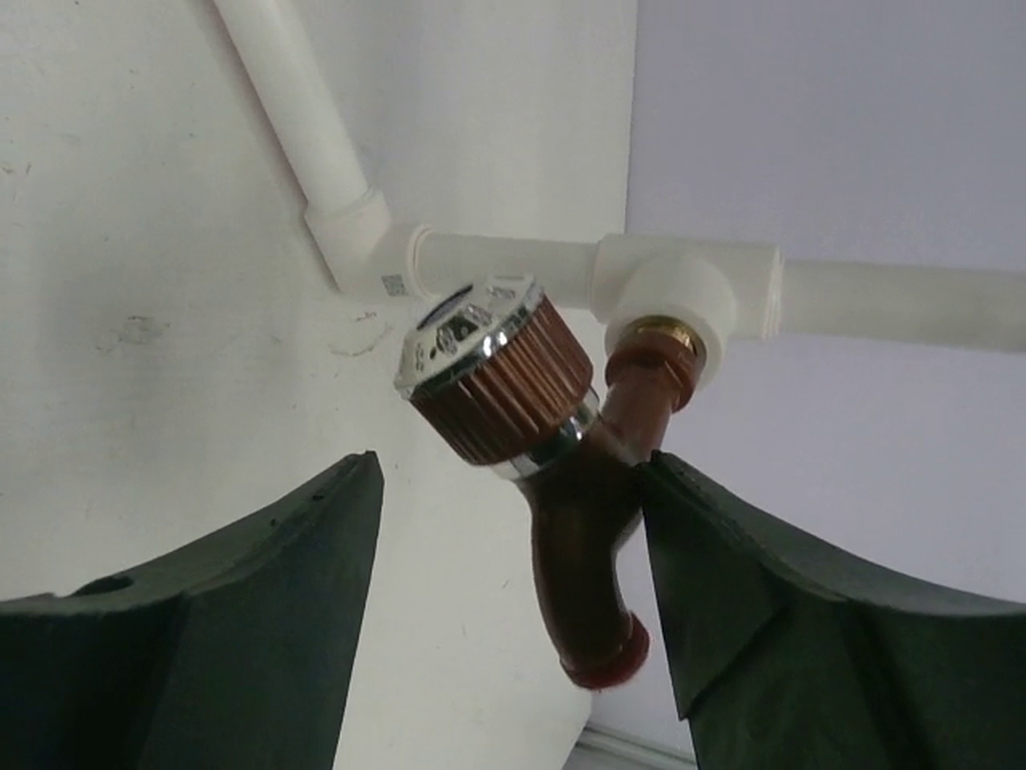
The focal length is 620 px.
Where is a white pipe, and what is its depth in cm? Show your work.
Location: (932, 305)
Opposite edges: (902, 340), (907, 266)
Size in the image = √((907 - 902)² + (340 - 266)²) = 74 px
Physical size ≈ 2.3 cm
Depth = focal length × physical size / size in the image = 620 × 2.3 / 74 = 19.3 cm
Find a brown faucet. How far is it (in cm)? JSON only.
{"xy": [507, 393], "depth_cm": 12.8}
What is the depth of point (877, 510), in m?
0.654
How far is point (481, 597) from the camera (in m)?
0.461
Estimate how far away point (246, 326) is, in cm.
23.3
